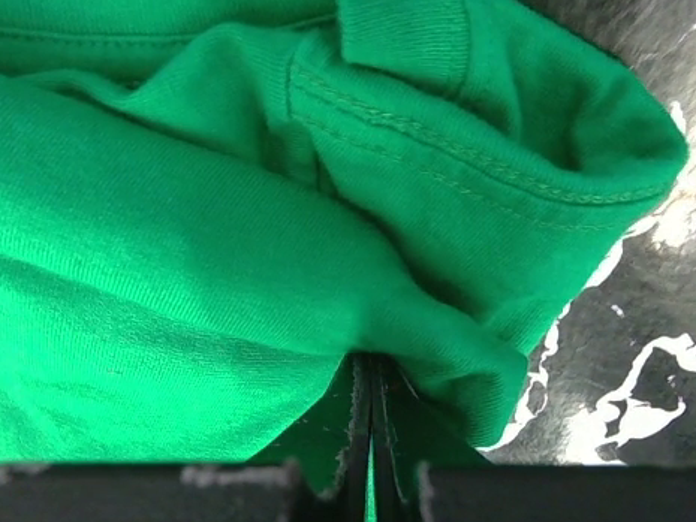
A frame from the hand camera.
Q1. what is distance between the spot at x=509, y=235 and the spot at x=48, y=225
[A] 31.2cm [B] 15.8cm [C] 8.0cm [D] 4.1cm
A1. [C] 8.0cm

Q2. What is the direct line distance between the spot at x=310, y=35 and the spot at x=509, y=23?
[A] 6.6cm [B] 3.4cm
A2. [B] 3.4cm

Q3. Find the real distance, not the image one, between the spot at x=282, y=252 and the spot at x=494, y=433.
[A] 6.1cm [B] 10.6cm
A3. [A] 6.1cm

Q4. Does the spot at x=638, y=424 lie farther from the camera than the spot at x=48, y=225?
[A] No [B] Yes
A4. [B] Yes

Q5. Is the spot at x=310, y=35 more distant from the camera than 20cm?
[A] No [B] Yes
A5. [A] No

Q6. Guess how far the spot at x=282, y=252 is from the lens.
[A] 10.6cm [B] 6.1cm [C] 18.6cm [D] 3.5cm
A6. [A] 10.6cm

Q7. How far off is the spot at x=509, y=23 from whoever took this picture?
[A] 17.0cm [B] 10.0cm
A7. [B] 10.0cm

